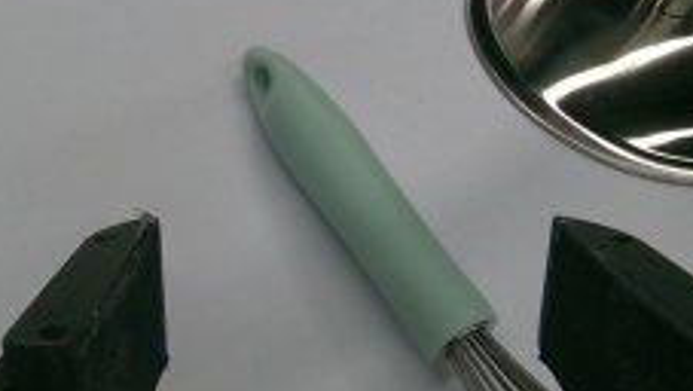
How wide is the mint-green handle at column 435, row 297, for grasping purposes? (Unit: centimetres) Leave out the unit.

2.2

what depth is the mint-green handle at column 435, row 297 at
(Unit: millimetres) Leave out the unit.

176

